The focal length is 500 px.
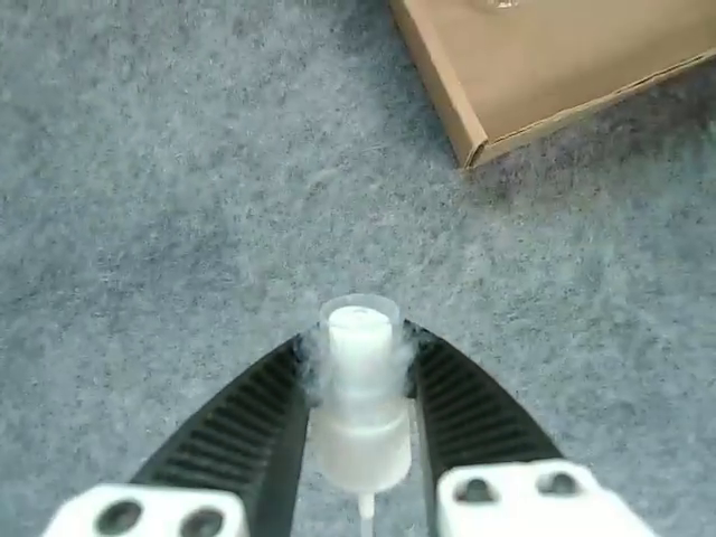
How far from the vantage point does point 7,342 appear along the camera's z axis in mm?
235

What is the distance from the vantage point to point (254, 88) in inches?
8.65

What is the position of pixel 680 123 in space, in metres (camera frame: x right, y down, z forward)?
(0.129, -0.058, 0.202)

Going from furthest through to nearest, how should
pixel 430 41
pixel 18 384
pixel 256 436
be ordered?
pixel 18 384 → pixel 430 41 → pixel 256 436

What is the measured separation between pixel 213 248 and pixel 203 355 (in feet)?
0.155

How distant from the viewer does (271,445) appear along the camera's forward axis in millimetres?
92

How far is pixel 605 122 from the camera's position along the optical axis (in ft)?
0.674

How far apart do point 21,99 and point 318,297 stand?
16.5 cm

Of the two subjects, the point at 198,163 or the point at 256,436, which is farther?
the point at 198,163

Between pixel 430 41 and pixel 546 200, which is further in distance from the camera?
pixel 546 200

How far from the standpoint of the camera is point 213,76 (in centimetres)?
22.2

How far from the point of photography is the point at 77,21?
0.749 ft

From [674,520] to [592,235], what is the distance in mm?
121

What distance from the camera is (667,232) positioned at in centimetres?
20.3

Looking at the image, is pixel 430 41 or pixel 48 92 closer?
pixel 430 41

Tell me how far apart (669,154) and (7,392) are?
0.307 meters

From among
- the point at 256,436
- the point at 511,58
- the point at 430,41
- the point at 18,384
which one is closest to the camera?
the point at 256,436

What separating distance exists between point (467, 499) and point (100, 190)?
213 millimetres

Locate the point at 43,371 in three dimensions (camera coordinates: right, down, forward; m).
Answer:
(-0.145, 0.047, 0.233)

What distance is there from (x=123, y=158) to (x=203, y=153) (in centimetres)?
3.7

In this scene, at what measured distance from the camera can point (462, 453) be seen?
3.43 inches

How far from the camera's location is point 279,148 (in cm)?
21.9

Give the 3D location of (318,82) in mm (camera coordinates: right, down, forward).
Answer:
(-17, -80, 217)
